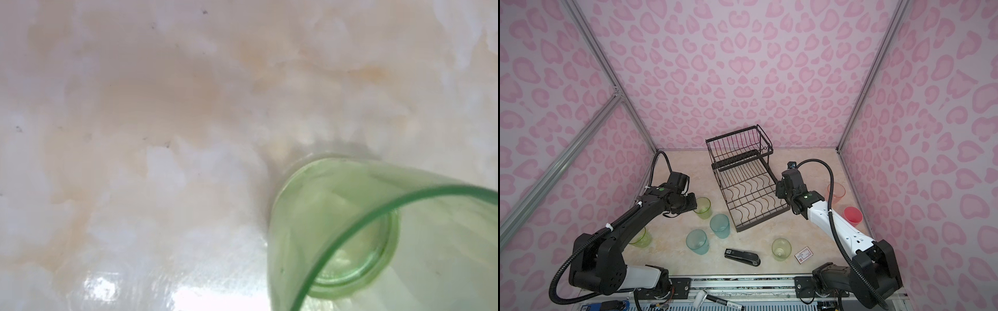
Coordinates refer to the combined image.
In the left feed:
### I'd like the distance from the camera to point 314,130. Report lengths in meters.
It's roughly 0.177 meters from the lens.

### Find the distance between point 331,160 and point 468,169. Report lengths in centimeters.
Roughly 7.1 centimeters.

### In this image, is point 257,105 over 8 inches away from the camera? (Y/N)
N

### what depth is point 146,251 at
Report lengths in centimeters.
Depth: 18.0 centimeters.

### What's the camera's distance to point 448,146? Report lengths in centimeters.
About 18.4 centimeters from the camera.

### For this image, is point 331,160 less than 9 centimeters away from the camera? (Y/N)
N

